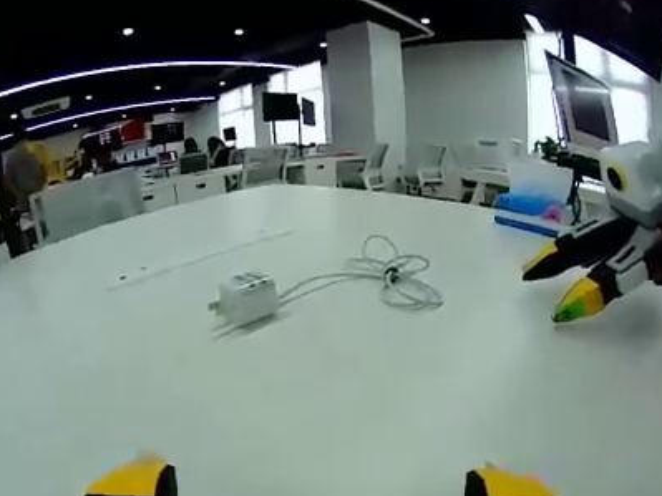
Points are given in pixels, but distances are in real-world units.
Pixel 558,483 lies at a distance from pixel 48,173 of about 3.210 m.
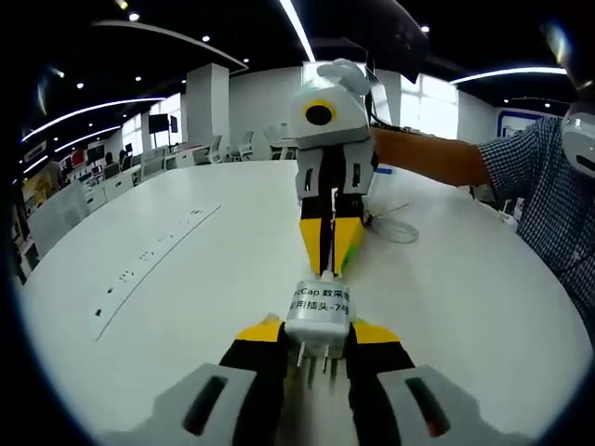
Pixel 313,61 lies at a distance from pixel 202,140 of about 3.078 m.
